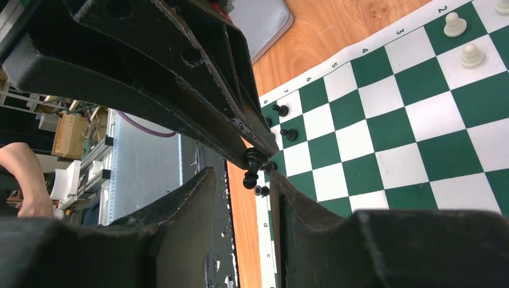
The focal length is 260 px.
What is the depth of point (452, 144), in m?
0.21
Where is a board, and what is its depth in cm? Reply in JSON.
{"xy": [398, 115], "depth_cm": 25.0}
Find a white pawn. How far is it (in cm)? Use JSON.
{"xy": [455, 28], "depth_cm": 22.7}
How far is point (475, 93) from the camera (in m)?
0.21
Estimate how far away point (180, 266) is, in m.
0.08
